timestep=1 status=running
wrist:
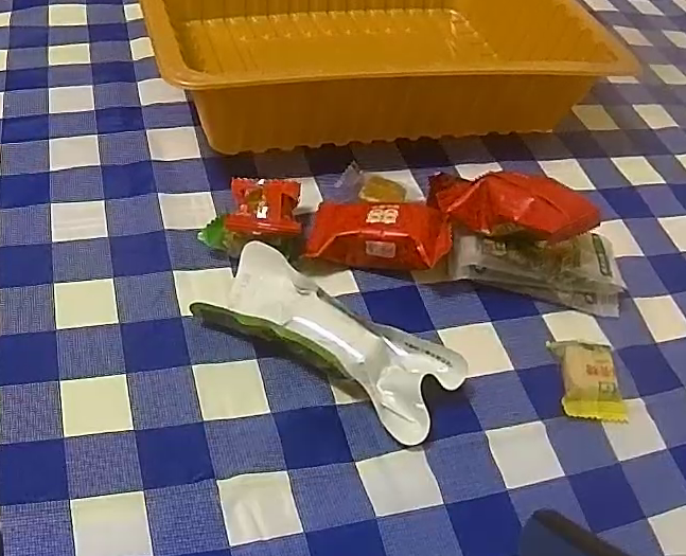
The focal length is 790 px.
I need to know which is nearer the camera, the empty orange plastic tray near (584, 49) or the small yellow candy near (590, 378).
the small yellow candy
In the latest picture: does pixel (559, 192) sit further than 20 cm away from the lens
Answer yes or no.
yes
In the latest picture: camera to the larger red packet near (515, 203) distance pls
approx. 34.5 cm
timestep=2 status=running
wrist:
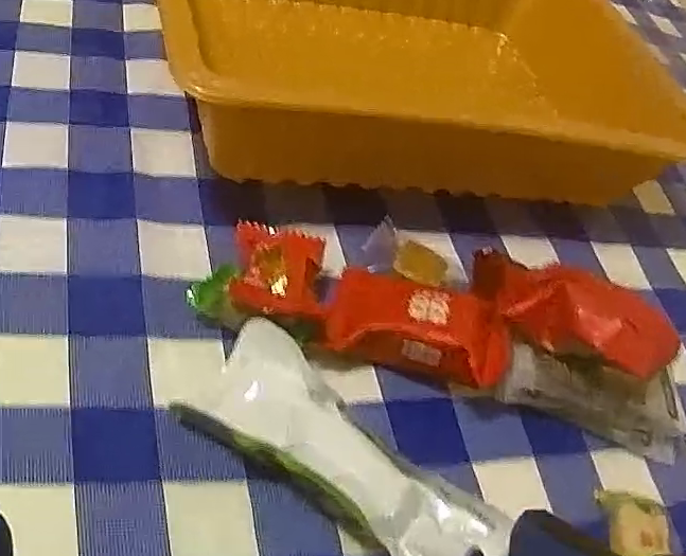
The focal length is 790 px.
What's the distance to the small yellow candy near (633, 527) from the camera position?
approx. 26.4 cm
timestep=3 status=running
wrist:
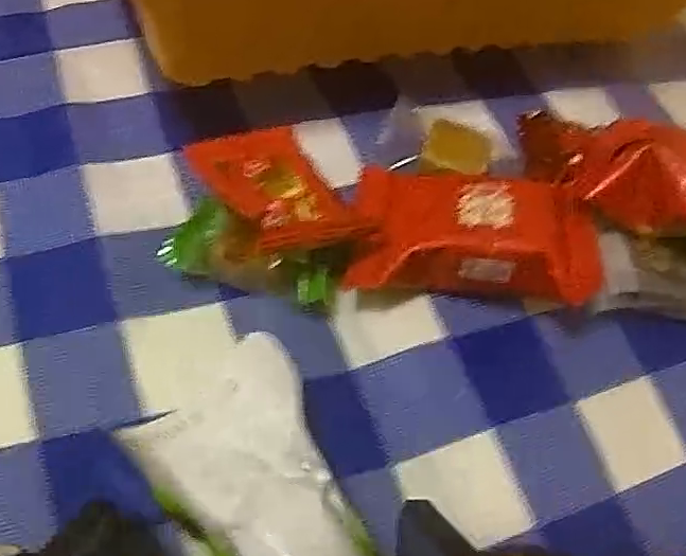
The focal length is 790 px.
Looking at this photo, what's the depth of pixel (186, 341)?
approx. 19.9 cm
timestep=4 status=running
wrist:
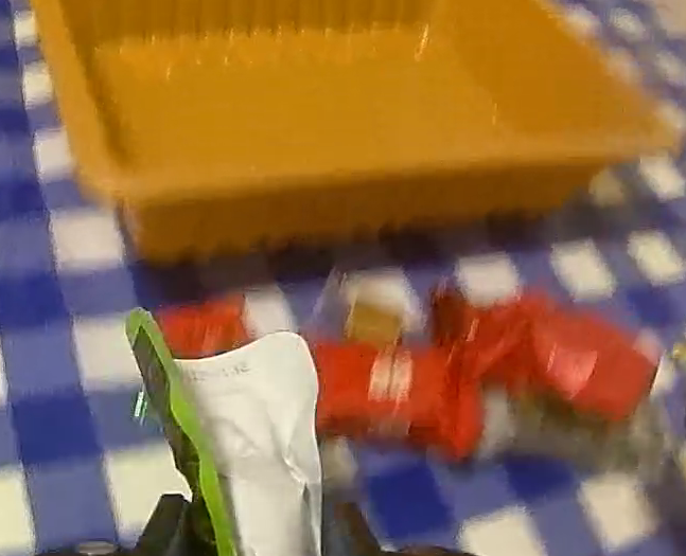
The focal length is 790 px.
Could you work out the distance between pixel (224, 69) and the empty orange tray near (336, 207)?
approx. 13.5 cm
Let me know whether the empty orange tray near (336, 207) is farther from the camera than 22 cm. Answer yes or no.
yes
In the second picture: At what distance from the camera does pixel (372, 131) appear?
approx. 30.7 cm
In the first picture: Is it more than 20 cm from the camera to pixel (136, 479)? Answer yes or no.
yes
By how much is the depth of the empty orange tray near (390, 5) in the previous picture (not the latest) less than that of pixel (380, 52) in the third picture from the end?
20.0 cm
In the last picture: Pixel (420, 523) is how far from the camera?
approx. 25.9 cm
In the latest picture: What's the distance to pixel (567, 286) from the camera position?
approx. 35.7 cm
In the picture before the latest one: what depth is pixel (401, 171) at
approx. 23.9 cm
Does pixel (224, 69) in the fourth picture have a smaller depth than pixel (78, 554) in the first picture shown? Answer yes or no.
no
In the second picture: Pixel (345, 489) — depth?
approx. 23.1 cm
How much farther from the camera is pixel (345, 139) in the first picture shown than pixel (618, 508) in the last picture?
14.9 cm
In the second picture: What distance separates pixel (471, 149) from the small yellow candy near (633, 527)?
approx. 16.6 cm
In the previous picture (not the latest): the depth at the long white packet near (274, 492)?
approx. 16.6 cm
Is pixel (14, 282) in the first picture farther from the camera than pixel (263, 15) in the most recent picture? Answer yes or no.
no
